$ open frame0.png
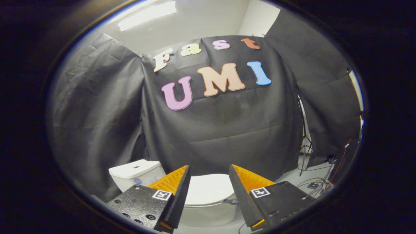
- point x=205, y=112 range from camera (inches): 27.4
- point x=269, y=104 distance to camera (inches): 25.9
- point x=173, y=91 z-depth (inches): 29.0
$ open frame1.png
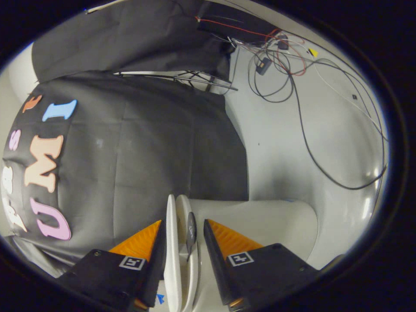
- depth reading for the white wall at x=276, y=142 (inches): 15.2
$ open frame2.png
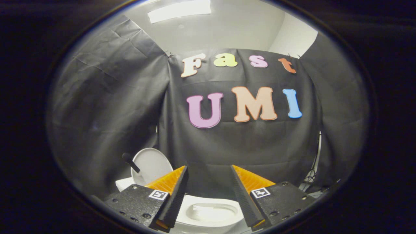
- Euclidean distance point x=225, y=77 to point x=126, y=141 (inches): 32.5
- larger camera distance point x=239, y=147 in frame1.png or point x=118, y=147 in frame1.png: point x=239, y=147 in frame1.png
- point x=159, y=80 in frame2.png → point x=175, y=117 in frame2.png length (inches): 15.5
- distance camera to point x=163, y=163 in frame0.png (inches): 26.7
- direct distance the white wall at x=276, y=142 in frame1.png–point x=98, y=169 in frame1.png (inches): 25.0
